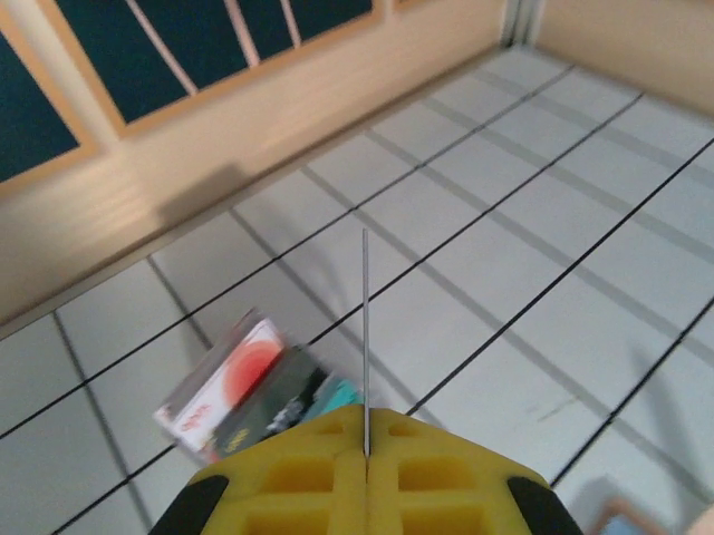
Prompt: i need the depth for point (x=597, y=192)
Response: Roughly 0.460 meters from the viewpoint.

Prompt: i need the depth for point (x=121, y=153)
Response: Roughly 0.421 meters from the viewpoint.

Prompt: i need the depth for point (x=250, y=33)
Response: Roughly 0.436 meters from the viewpoint.

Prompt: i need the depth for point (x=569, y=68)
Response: Roughly 0.607 meters from the viewpoint.

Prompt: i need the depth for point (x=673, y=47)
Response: Roughly 0.551 meters from the viewpoint.

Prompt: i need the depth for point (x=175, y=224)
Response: Roughly 0.505 meters from the viewpoint.

